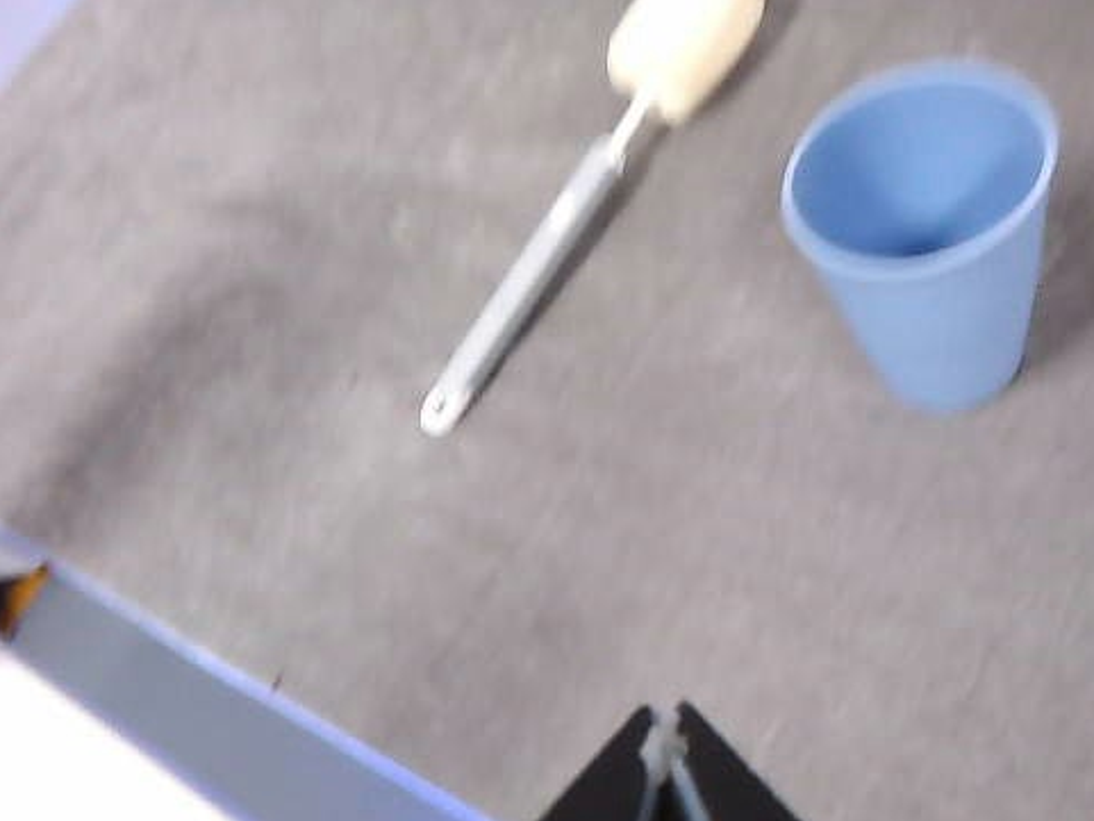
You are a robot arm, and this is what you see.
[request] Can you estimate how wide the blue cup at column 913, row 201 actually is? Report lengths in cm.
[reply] Around 8 centimetres
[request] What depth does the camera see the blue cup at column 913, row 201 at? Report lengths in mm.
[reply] Around 378 millimetres
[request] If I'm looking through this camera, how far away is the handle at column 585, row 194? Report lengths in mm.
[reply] Around 494 millimetres
